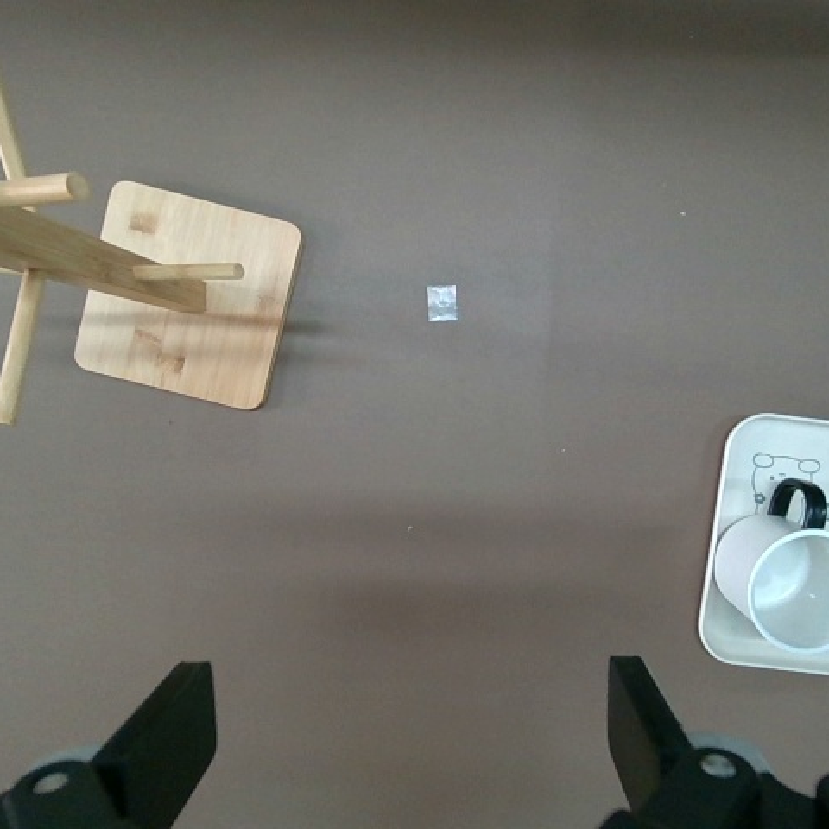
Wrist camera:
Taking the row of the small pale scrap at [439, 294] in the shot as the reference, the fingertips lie below it.
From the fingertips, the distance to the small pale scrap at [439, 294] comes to 43 cm.
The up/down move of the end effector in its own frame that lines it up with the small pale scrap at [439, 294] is 13 cm up.
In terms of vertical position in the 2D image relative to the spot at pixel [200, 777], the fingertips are further up.
